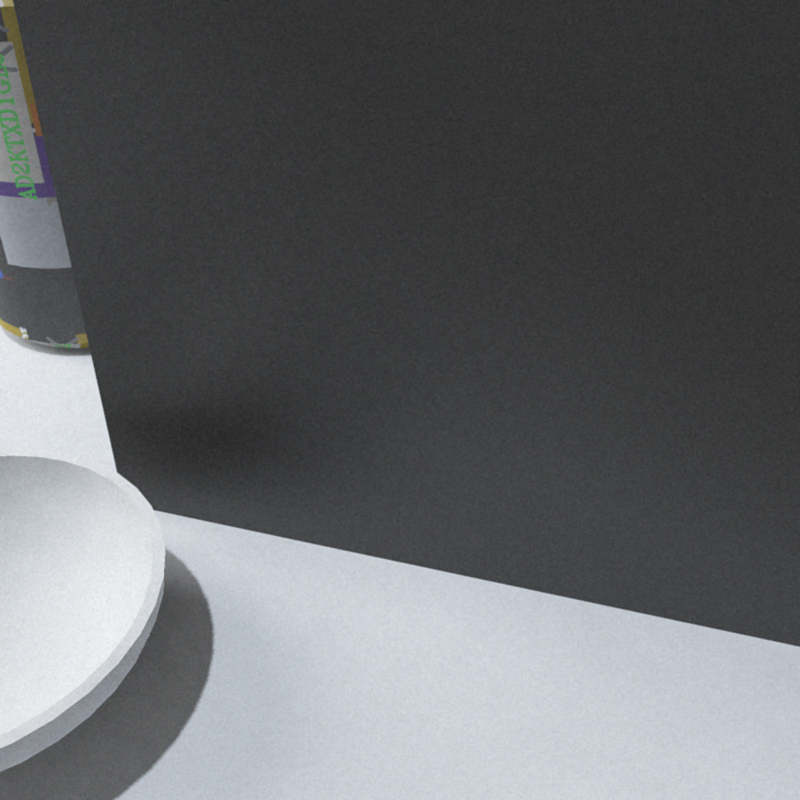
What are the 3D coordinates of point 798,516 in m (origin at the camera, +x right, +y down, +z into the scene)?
(0.099, 0.029, 0.210)

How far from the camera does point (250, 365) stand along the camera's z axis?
222 millimetres

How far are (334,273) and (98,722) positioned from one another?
0.412 feet

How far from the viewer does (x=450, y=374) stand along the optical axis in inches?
8.21

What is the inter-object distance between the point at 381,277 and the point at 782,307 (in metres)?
0.088

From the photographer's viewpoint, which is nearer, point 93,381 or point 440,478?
point 440,478

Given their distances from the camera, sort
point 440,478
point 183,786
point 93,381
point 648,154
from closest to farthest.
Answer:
point 648,154, point 183,786, point 440,478, point 93,381

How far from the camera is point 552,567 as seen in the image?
0.241 metres

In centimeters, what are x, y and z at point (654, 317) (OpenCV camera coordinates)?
(5.6, -1.8, 18.6)

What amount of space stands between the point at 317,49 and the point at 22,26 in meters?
0.066

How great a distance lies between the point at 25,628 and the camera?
225 mm

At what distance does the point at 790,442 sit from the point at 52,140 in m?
0.186

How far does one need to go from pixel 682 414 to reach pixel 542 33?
0.093 m

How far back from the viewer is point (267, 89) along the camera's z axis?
17.6 centimetres

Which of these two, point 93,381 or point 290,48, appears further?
point 93,381

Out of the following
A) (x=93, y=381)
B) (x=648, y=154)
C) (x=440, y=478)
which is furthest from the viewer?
(x=93, y=381)

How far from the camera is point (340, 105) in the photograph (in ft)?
0.572

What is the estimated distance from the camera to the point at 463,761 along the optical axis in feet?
0.675

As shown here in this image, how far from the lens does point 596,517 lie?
8.87 inches

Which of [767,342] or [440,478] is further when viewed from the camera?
[440,478]

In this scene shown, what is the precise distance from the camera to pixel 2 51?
0.259m

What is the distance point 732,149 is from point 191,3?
11.0 centimetres

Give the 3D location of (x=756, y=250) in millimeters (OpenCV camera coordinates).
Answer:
(73, -30, 172)
